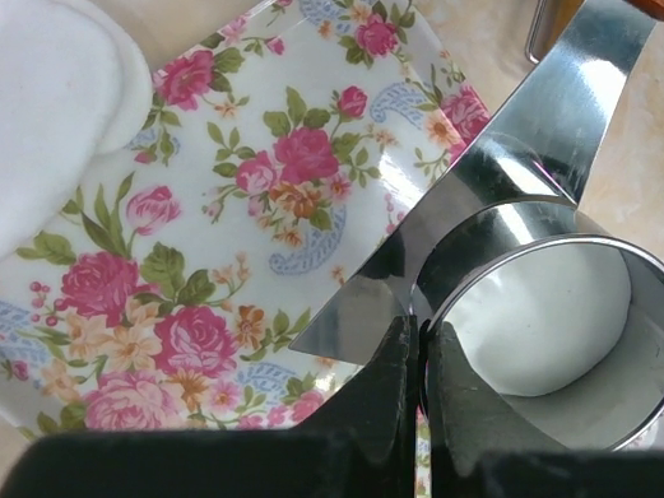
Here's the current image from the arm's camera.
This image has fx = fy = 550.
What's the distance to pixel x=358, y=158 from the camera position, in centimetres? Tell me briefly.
The depth of pixel x=358, y=158 is 24.0 centimetres.
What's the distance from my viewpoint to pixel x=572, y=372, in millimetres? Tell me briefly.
From the viewpoint of this photo, pixel x=572, y=372 is 151 millimetres away.
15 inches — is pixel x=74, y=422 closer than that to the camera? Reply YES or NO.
YES
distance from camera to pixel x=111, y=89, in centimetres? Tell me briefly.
The distance between the lens and pixel x=111, y=89 is 19.2 centimetres.
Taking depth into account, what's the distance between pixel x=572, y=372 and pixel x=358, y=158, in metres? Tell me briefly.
The vector from pixel x=572, y=372 to pixel x=358, y=158 has a length of 0.130 metres.
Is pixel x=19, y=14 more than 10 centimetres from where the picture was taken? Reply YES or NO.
YES
